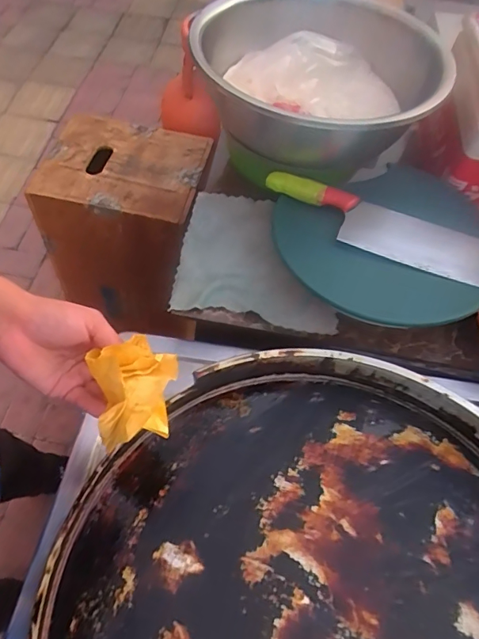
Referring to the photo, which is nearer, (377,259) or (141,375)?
(141,375)

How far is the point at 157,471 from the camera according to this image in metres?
0.529

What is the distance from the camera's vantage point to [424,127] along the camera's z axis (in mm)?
844

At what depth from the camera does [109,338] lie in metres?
0.384

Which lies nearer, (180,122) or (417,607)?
(417,607)

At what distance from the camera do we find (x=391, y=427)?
575 mm

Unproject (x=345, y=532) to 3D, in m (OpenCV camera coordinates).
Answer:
(0.112, 0.225, 0.505)

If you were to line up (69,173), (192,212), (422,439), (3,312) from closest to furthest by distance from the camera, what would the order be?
1. (3,312)
2. (422,439)
3. (192,212)
4. (69,173)

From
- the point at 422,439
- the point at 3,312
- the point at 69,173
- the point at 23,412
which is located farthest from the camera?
the point at 23,412

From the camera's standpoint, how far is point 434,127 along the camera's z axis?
82.5 cm

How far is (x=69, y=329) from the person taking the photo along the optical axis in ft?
1.210

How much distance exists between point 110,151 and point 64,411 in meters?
0.748

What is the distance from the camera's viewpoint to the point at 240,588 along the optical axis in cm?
47.2

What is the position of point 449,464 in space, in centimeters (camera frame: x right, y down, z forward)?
(24.1, 16.6, 55.2)

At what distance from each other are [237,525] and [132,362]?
242 millimetres

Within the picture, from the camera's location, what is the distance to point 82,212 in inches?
33.98

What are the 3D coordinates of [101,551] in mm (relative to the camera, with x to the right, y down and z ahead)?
(-142, 238, 481)

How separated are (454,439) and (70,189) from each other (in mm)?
723

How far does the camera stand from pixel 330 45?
0.711 meters

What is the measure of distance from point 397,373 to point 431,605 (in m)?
0.233

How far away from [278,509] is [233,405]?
12.9cm

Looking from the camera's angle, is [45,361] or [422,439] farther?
[422,439]

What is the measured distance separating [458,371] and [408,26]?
0.540m
